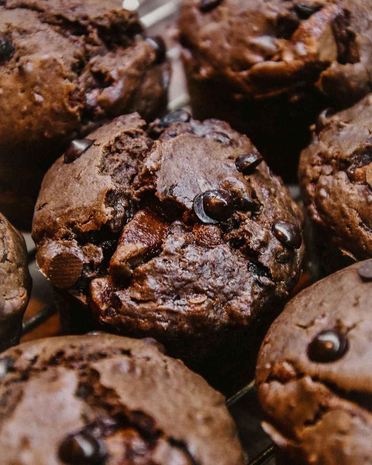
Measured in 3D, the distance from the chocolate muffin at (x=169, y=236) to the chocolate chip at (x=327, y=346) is 2in.
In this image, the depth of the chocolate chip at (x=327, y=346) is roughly 6in.
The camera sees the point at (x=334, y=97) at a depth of 8in.
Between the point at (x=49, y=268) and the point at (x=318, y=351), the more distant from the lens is the point at (x=49, y=268).
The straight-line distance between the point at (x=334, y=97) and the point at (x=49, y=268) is 4in.
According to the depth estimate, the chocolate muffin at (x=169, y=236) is 7in from the camera.
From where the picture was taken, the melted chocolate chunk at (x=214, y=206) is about 7in away.
